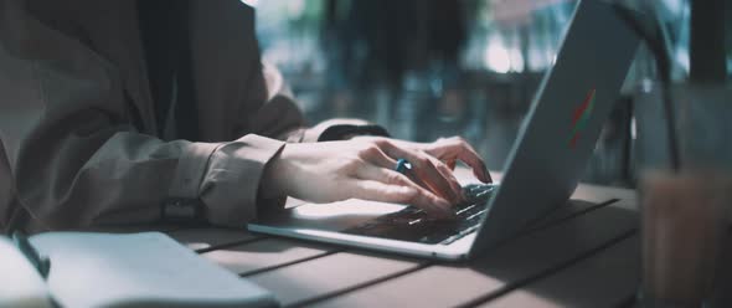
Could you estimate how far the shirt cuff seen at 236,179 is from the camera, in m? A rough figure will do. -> About 0.92 m
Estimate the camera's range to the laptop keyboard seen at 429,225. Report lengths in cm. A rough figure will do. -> About 89 cm
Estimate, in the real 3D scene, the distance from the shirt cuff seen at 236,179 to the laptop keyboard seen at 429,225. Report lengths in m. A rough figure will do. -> About 0.19 m
